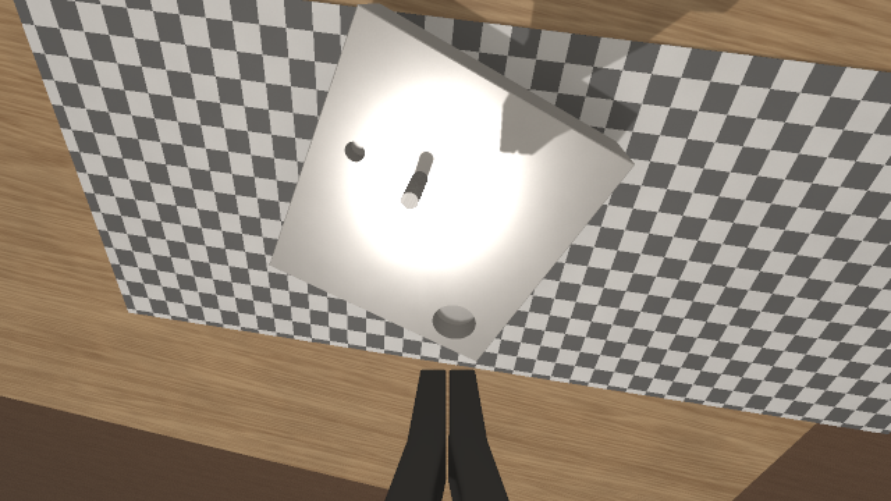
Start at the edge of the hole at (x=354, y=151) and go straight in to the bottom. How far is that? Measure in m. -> 0.011 metres
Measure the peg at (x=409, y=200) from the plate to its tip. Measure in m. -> 0.029 metres
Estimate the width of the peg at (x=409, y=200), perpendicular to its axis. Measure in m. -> 0.009 metres
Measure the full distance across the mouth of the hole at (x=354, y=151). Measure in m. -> 0.011 metres
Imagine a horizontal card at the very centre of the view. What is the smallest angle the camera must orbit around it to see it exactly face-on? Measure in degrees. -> 31 degrees
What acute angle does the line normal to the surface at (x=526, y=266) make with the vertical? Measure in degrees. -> 0 degrees
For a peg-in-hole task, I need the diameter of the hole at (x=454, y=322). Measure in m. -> 0.028 metres
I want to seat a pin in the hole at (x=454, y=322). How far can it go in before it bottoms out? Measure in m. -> 0.014 metres
